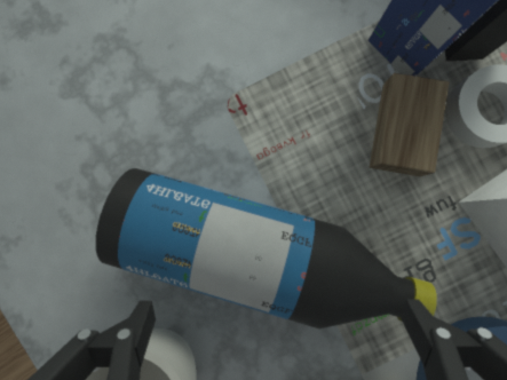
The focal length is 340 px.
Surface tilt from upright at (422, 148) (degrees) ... 90 degrees
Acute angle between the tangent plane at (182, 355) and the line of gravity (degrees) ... 6 degrees
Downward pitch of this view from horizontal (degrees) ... 85 degrees
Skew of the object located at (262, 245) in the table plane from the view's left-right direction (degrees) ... 16 degrees
